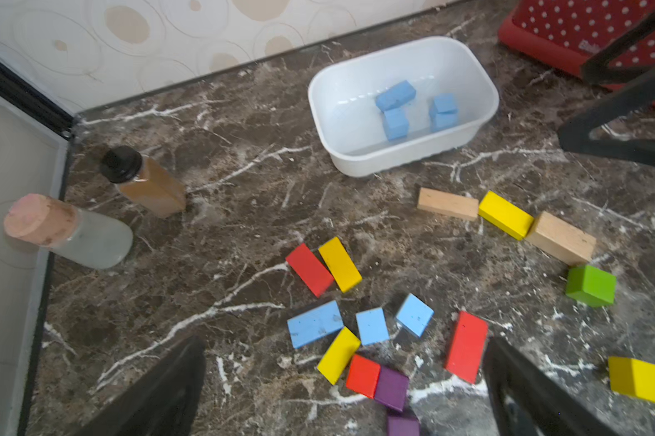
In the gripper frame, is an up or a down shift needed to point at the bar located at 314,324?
Down.

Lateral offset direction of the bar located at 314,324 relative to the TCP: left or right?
Left.

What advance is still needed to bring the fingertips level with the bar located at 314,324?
159 millimetres.

